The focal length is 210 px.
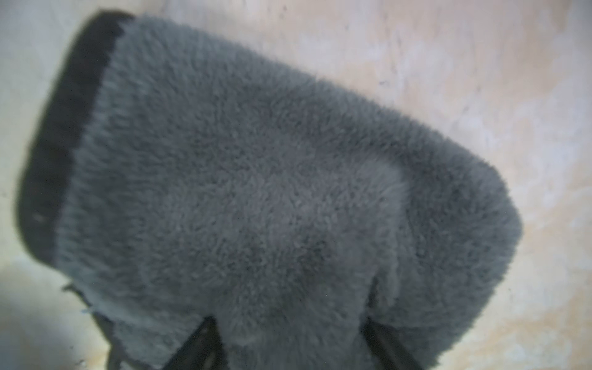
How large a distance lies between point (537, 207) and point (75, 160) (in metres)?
0.178

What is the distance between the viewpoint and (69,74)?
0.214 ft

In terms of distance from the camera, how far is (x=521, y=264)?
9.9 centimetres

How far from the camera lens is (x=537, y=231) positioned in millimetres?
94

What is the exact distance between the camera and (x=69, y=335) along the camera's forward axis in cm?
9.8

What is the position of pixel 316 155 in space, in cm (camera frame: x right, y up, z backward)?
(0.8, 1.2, -7.2)

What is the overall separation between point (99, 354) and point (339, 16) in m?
0.173

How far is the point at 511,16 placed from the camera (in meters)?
0.071

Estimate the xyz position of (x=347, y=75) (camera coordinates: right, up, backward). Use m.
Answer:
(0.019, 0.039, -0.074)

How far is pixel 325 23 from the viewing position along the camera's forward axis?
69mm

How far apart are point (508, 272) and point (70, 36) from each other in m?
0.195

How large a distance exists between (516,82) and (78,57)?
150 millimetres

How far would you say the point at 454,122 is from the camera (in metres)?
0.079

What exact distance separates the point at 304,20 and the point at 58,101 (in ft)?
0.268

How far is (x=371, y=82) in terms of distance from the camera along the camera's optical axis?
7.4 centimetres

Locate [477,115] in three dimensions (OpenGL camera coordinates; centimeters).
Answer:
(7.1, 2.8, -7.9)

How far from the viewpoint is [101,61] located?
64 millimetres

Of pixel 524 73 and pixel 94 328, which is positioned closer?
pixel 524 73

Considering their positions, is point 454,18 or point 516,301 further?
point 516,301

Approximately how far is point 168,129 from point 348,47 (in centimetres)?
6.6

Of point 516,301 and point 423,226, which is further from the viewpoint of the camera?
point 516,301
